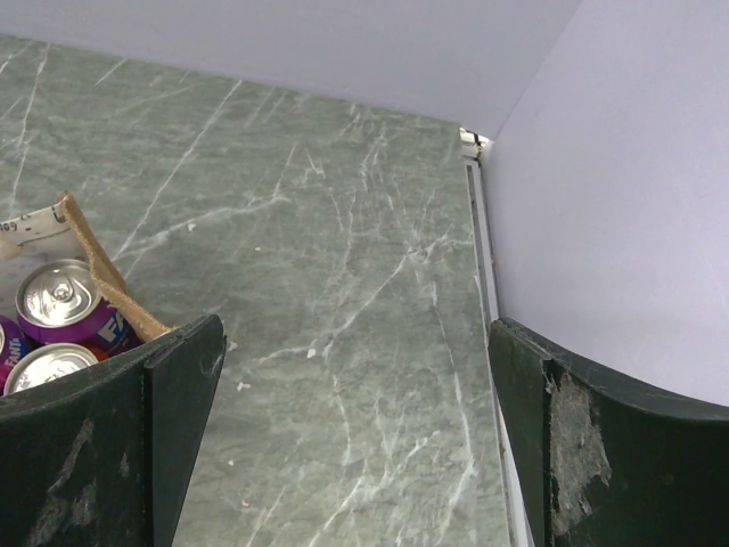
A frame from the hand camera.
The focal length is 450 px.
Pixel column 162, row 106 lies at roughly 568 mm from the camera.
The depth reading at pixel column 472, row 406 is 468 mm.
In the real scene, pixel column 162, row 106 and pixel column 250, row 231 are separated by 219 mm, point to point.
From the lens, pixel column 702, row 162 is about 325 mm away.
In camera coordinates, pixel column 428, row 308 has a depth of 514 mm.
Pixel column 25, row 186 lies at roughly 472 mm from the camera.
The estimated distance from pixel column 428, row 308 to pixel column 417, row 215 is 130 mm.
